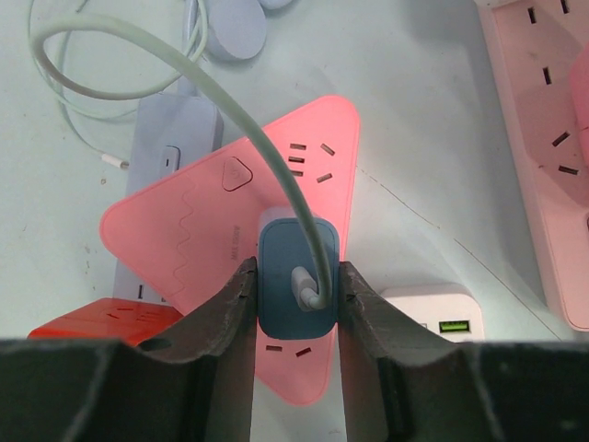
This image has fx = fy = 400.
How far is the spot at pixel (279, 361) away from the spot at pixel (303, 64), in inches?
6.4
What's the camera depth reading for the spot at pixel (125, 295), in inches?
8.5
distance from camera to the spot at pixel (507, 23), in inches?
6.7
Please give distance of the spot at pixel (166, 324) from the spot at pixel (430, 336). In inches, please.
5.3
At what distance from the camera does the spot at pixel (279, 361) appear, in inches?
7.4
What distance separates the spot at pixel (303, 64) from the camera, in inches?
9.0
